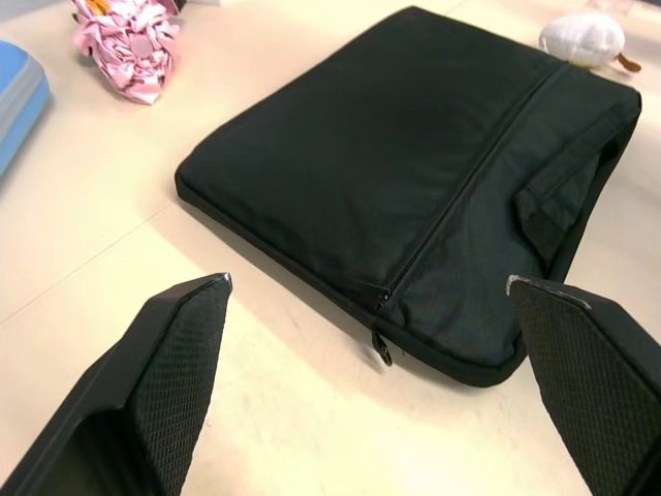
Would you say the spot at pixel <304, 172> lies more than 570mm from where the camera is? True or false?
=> false
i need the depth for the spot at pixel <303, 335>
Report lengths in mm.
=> 260mm
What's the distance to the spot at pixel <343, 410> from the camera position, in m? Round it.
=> 0.23m
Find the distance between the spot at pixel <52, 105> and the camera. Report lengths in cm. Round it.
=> 42cm
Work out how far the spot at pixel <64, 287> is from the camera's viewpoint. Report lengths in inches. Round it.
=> 11in
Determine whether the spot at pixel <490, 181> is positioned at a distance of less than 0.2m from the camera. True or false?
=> false
